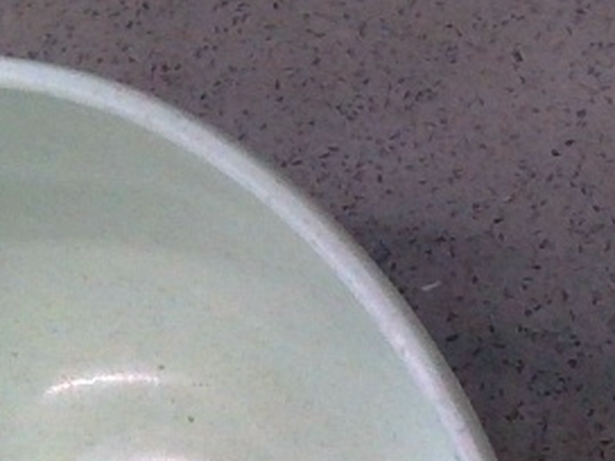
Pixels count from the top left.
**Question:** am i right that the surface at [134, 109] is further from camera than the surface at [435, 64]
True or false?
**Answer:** False.

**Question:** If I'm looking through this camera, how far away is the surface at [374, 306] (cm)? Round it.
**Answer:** 8

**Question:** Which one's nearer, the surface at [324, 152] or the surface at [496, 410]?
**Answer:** surface at [496, 410]

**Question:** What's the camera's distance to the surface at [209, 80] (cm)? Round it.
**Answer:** 26

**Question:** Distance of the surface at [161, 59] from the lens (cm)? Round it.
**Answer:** 27

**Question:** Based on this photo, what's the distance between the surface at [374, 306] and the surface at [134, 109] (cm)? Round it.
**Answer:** 3

